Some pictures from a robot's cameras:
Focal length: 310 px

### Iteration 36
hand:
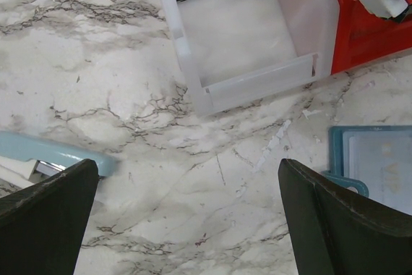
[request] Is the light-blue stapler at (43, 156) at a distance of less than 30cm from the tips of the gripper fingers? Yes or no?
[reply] yes

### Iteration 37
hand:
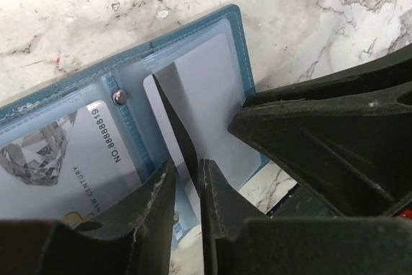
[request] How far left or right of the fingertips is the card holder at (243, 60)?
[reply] Looks like 3.0cm right.
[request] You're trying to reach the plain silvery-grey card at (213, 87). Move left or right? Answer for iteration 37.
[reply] Right for the plain silvery-grey card at (213, 87).
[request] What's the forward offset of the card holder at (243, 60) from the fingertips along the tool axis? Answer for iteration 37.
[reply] Approximately 6.2cm.
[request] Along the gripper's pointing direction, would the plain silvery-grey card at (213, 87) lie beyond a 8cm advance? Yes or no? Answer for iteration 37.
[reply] no
